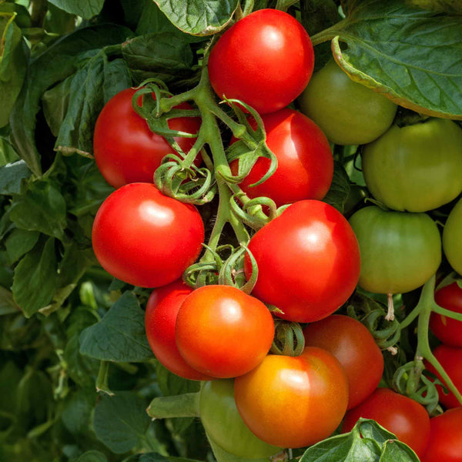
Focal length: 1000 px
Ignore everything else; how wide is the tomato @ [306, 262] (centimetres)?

approx. 6.4 centimetres

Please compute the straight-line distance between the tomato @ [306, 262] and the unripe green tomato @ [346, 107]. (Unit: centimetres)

approx. 11.1 centimetres

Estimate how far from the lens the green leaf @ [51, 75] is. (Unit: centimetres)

approx. 66.0 centimetres

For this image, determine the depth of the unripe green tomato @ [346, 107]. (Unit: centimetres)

approx. 57.9 centimetres

